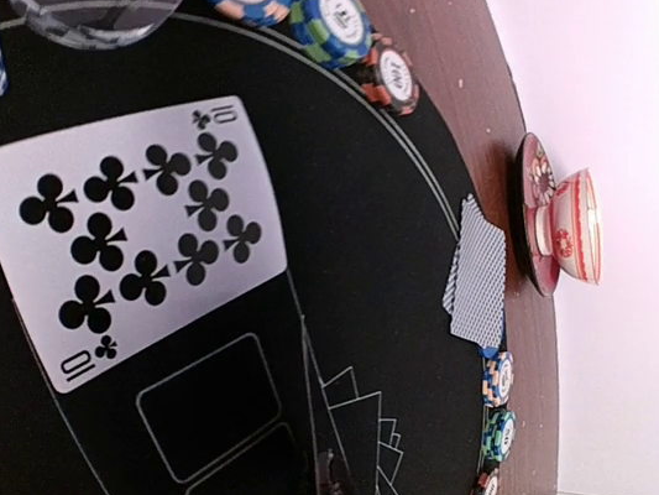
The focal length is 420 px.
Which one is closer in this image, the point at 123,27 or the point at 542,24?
the point at 123,27

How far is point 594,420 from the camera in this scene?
1.633 ft

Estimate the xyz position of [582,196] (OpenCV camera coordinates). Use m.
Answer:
(0.224, -0.045, 0.323)

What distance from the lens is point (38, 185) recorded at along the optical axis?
8.3cm

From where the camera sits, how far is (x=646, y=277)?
40.2 centimetres

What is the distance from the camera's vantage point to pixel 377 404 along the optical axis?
0.178 m

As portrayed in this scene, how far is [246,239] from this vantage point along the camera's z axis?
129mm

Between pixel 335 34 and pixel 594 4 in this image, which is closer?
pixel 335 34

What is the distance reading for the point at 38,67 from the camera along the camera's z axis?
8.3cm

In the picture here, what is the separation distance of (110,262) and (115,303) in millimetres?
10

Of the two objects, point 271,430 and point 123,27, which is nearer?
point 123,27

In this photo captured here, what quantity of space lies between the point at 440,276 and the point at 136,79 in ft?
0.593

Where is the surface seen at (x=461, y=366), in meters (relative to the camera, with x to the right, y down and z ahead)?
(0.082, 0.074, 0.244)

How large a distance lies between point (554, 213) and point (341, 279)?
0.279 metres

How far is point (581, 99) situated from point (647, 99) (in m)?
0.077

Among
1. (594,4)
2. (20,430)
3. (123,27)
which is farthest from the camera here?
(594,4)

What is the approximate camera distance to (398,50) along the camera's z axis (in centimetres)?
19.5

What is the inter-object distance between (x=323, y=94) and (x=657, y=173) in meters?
0.413

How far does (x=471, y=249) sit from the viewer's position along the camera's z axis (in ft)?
0.851

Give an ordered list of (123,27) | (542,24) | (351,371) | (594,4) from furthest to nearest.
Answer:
(542,24)
(594,4)
(351,371)
(123,27)

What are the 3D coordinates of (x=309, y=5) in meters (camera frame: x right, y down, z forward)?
(-0.007, -0.093, 0.144)

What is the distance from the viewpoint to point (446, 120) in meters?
0.258

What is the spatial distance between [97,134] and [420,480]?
0.735 feet
